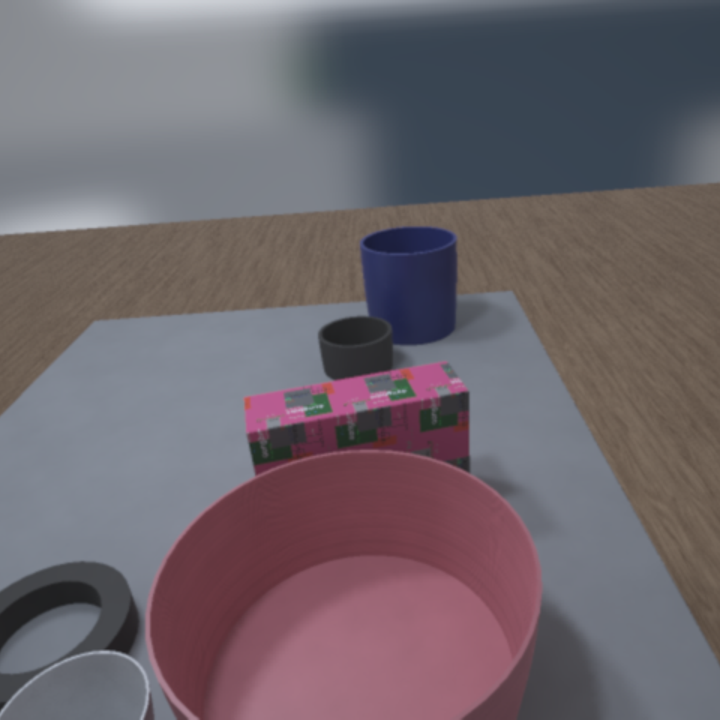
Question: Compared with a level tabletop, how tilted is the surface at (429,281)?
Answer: Approx. 89°.

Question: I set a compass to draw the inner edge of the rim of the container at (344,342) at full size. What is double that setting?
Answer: Approx. 3.2 inches.

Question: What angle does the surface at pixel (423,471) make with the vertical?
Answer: Approx. 2°.

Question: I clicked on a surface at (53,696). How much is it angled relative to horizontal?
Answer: Approx. 82°.

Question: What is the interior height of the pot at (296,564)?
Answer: Approx. 3.7 inches.

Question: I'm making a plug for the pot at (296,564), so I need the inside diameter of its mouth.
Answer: Approx. 8.6 inches.

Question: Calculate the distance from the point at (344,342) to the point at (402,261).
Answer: Approx. 5.2 inches.

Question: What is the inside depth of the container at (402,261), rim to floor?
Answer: Approx. 4.9 inches.

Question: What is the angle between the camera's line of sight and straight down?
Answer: Approx. 63°.

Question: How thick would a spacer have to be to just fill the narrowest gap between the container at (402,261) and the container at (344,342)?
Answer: Approx. 0.9 inches.

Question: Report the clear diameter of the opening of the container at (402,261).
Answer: Approx. 4.7 inches.

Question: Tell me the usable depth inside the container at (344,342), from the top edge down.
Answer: Approx. 1.8 inches.

